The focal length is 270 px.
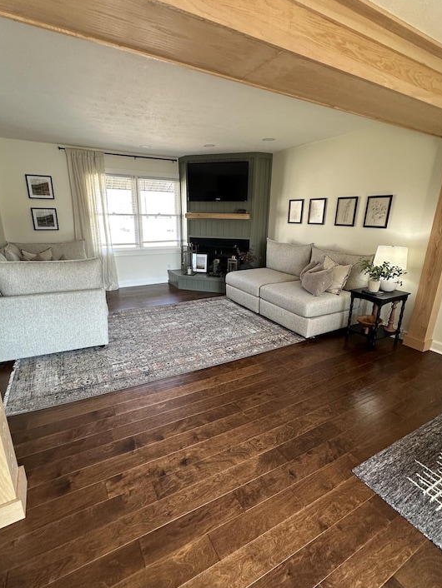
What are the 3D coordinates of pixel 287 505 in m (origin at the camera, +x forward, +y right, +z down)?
(1.39, 0.34, 1.09)

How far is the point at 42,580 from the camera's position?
1081mm

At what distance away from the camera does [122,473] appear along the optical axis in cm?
154

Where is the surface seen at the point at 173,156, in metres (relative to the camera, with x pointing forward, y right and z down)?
(5.31, -0.93, -2.67)

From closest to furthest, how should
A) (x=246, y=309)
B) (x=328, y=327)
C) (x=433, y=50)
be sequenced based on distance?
(x=433, y=50) < (x=328, y=327) < (x=246, y=309)

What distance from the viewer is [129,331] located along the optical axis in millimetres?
3349

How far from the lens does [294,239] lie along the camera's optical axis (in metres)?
4.83

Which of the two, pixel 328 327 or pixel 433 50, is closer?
pixel 433 50

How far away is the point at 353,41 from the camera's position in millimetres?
1422

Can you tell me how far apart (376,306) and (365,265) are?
0.58 m

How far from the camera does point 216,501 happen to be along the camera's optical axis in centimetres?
140

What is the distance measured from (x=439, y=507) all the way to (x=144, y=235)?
18.1 ft

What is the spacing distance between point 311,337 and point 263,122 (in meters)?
2.64

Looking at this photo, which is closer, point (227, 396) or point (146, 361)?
point (227, 396)

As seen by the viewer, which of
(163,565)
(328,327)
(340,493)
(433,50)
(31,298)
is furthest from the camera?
(328,327)

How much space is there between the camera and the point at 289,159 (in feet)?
15.3

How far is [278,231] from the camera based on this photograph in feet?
17.0

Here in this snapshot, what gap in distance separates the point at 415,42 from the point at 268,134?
90.9 inches

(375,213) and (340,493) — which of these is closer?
(340,493)

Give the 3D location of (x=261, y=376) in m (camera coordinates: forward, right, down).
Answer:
(2.49, 0.37, 0.76)

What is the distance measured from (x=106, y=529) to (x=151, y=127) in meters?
3.94

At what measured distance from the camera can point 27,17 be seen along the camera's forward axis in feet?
3.42

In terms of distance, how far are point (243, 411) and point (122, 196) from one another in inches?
186
